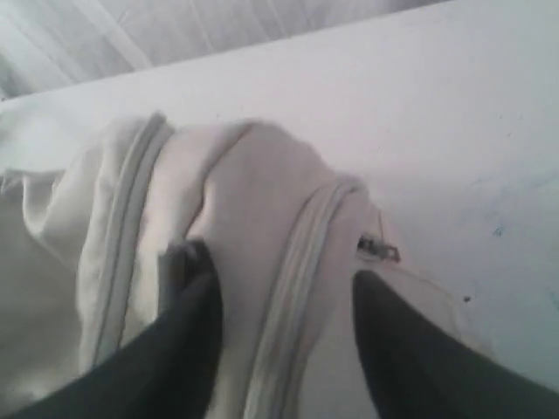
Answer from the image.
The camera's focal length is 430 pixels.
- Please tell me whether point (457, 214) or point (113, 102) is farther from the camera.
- Point (113, 102).
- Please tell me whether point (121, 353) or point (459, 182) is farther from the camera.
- Point (459, 182).
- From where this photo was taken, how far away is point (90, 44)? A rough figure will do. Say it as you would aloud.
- Eighty-eight centimetres.
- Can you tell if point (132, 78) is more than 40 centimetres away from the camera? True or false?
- True.
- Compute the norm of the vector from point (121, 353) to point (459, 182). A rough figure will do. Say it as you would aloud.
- Thirty-seven centimetres.
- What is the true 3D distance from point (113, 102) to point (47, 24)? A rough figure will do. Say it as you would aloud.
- Twenty-four centimetres.
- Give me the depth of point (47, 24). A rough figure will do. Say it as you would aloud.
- Eighty-five centimetres.
